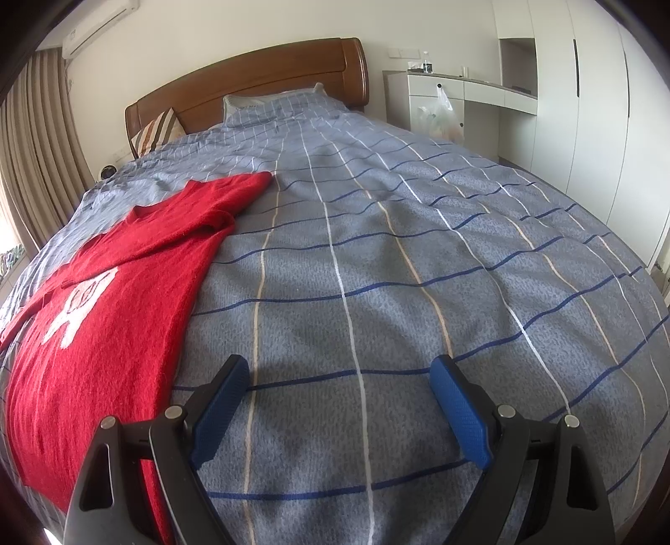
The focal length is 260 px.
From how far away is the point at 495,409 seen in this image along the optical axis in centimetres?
6.5

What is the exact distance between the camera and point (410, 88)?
1.140m

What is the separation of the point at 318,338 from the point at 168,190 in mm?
503

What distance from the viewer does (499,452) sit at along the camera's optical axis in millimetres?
48

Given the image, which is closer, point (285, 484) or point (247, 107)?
point (285, 484)

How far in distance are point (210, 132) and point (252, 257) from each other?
1.382 m

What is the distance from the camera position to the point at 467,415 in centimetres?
6.8

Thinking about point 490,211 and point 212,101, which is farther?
point 212,101

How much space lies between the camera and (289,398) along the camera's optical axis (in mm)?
99

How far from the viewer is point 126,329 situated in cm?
12.7

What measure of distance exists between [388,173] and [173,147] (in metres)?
1.361

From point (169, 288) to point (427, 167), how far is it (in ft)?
0.943

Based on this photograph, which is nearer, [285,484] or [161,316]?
[285,484]

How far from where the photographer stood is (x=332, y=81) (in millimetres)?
1304

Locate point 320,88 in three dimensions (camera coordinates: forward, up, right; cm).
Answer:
(127.4, 126.9, -10.9)

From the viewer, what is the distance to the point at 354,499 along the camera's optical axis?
0.221 feet

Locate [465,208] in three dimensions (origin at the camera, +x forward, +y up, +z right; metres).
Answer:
(0.195, 0.069, 0.109)
